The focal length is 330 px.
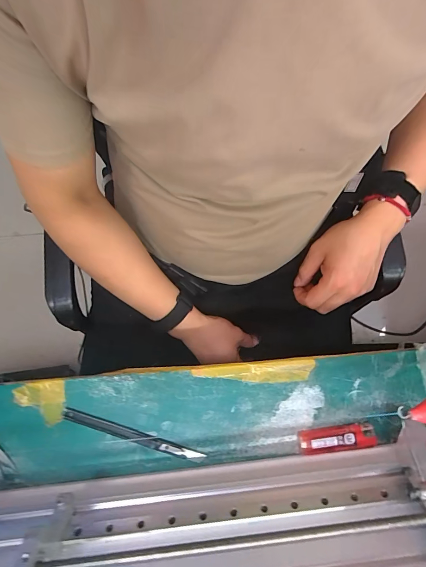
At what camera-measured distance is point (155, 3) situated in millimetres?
180

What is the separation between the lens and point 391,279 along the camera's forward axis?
1.642 ft

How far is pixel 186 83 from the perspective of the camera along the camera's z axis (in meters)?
0.212

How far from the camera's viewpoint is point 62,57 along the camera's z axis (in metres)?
0.227

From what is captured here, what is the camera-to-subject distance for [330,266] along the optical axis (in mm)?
417

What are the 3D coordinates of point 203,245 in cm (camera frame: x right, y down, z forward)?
(-1.2, -4.6, 40.3)

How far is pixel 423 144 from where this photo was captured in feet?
1.271

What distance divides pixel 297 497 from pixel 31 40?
39.6 centimetres

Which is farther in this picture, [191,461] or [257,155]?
[191,461]

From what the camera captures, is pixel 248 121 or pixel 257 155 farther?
pixel 257 155

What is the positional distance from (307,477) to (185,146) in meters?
0.305

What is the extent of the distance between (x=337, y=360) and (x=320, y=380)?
0.098 feet

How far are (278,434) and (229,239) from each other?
0.725ft

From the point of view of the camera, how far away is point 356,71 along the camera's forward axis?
222mm

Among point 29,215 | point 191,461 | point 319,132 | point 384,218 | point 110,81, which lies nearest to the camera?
point 110,81

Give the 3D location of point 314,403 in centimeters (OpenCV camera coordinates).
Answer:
(10.9, 12.8, 35.1)

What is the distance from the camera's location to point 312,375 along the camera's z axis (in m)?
0.356

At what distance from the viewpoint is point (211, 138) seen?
0.821 ft

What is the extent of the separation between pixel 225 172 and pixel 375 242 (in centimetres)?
23.1

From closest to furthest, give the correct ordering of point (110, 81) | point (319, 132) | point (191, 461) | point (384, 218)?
1. point (110, 81)
2. point (319, 132)
3. point (191, 461)
4. point (384, 218)

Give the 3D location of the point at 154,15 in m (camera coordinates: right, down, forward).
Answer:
(-0.033, -0.150, 0.184)

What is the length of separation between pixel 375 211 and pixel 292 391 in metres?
0.242

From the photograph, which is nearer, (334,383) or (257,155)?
(257,155)
